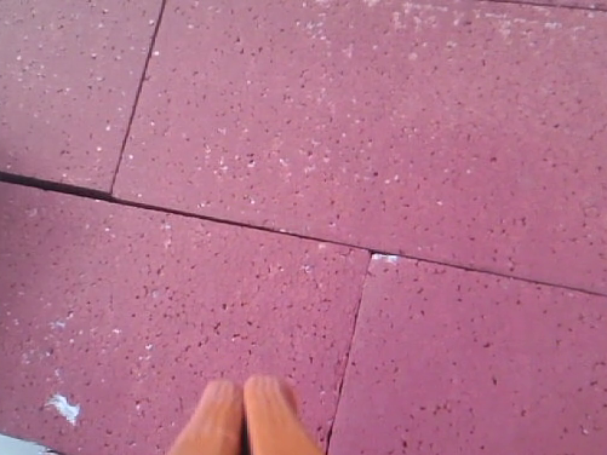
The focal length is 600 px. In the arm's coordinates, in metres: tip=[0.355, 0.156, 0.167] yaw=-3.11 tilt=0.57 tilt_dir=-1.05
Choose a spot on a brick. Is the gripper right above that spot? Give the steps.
Brick: at (488, 410)
Where the gripper would land: (334, 384)
Gap right in the picture: about 0.060 m
Gap up in the picture: about -0.009 m
Picture right, in the arm's axes = (cos(yaw), sin(yaw)) = (cos(-3.11), sin(-3.11)) = (-1.000, -0.032)
Picture up, in the arm's axes = (-sin(yaw), cos(yaw)) = (0.032, -1.000)
Move = gap right * picture right + gap up * picture up = 0.060 * (-1.000, -0.032) + (-0.009) * (0.032, -1.000) = (-0.060, 0.007) m
Goal = tip + move = (0.355, 0.156) + (-0.060, 0.007) = (0.295, 0.163) m
Length of the move = sqrt((-0.060)^2 + 0.007^2) = 0.060 m
Lined up (within 0.02 m)? 0.060 >= 0.02, so no
